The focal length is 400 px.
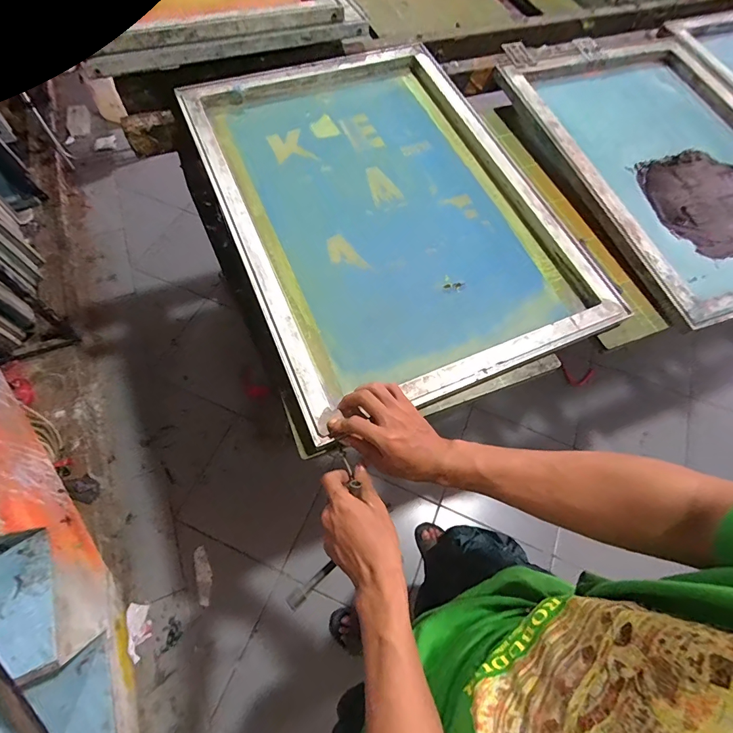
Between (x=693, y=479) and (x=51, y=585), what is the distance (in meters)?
1.344

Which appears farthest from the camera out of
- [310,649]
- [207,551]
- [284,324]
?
[207,551]

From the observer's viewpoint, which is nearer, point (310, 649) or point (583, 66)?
point (583, 66)

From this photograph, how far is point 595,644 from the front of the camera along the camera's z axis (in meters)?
0.302

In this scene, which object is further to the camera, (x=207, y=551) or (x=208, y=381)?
(x=208, y=381)

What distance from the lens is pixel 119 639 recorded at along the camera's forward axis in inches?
46.78

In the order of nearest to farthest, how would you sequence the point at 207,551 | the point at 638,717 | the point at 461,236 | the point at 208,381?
the point at 638,717
the point at 461,236
the point at 207,551
the point at 208,381

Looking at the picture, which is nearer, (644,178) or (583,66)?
(644,178)

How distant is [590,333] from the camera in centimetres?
59.8

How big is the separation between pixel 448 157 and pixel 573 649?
0.794 meters

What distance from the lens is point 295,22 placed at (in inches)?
31.37

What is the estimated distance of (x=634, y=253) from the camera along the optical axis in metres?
0.699

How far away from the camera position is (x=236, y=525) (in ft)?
4.572

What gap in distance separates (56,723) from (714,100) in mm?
2229

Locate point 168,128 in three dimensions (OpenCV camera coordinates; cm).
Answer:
(-39.6, -47.6, 79.0)

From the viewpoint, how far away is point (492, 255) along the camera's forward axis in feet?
2.223

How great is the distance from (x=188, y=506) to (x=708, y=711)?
150.6cm

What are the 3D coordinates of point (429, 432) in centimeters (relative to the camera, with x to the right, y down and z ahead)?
(7.9, 8.3, 49.5)

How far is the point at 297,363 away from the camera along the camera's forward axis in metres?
0.541

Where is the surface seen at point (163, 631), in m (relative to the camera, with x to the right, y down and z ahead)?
(-0.641, 0.836, 1.246)

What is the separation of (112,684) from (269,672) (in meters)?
0.428

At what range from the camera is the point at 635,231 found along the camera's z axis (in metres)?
0.706

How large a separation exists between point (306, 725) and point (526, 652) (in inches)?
46.90
